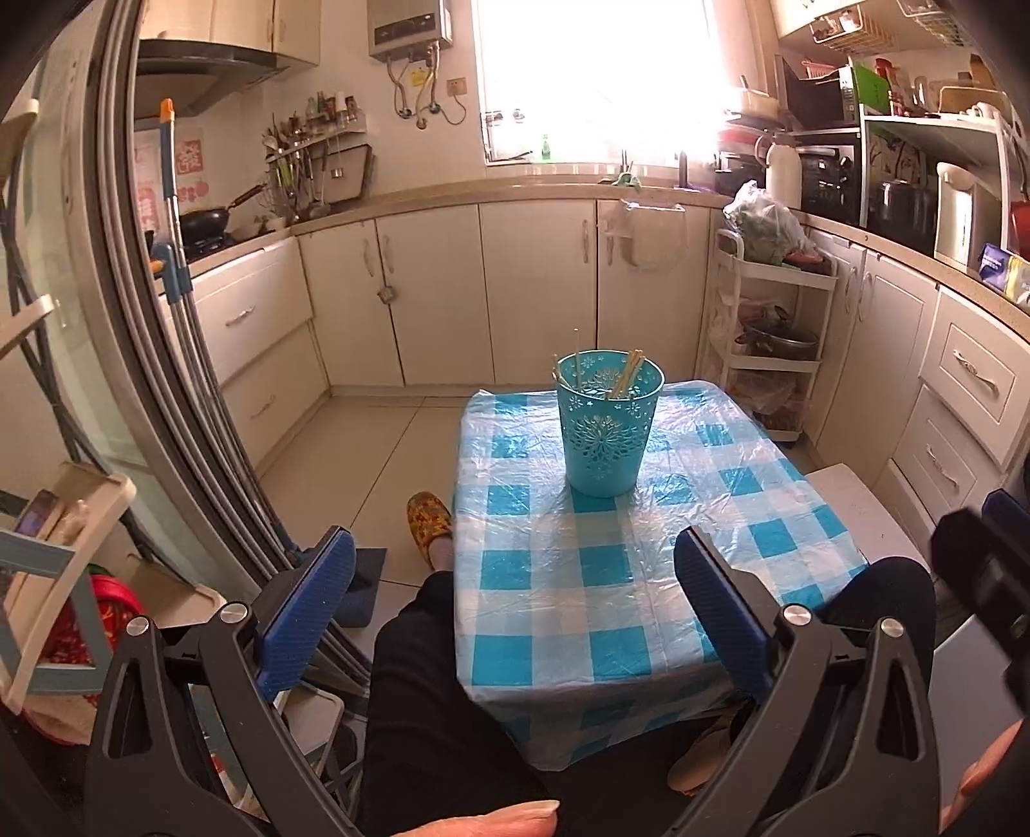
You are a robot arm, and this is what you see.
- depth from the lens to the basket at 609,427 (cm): 43.4
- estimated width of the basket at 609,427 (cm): 11.0
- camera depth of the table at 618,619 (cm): 35.3
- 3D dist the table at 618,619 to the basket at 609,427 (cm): 20.8
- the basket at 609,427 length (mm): 195
